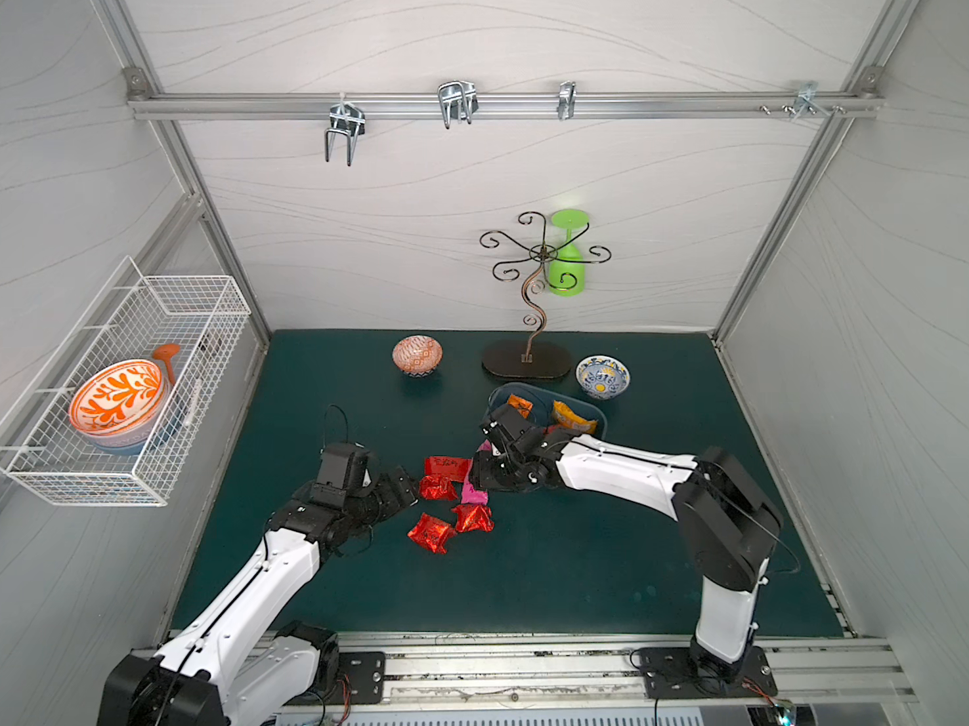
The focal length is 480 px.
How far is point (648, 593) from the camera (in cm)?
83.8
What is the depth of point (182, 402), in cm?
63.8
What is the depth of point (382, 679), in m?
0.75
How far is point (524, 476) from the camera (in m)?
0.69
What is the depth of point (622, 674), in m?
0.77
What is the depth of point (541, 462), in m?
0.66
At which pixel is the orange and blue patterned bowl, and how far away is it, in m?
(417, 355), 1.177 m
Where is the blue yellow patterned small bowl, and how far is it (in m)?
(606, 377), 1.135 m
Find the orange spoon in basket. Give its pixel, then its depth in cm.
(168, 351), 76.0 cm
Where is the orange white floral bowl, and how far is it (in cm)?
(118, 405), 65.3 cm
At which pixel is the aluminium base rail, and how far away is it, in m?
(508, 667), 0.762 m
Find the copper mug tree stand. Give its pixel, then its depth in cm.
(526, 359), 117.1 cm
